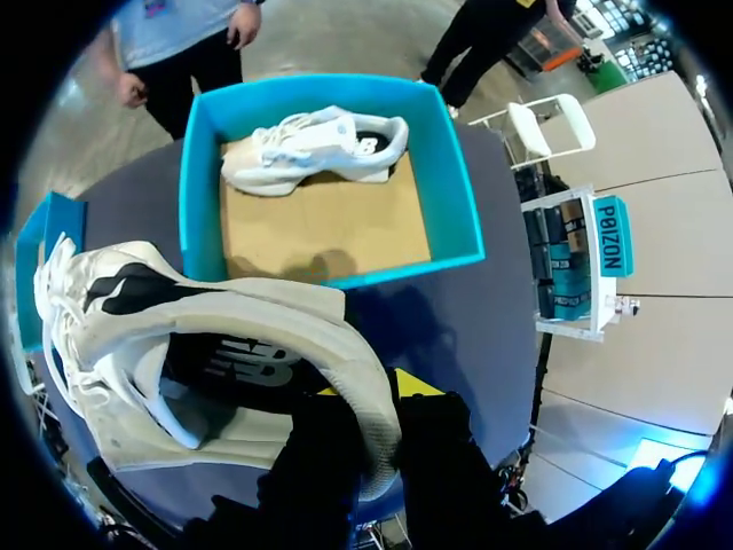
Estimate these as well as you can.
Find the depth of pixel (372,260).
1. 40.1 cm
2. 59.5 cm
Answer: 1.
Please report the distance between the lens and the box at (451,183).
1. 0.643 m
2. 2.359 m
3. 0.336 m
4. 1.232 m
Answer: 3.
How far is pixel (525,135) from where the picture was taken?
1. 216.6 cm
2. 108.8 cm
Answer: 2.
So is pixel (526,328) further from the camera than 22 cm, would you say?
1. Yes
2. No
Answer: 1.
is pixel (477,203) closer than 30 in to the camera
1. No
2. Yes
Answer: 2.
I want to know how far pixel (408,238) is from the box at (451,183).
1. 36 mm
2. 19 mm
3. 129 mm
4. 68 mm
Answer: 3.
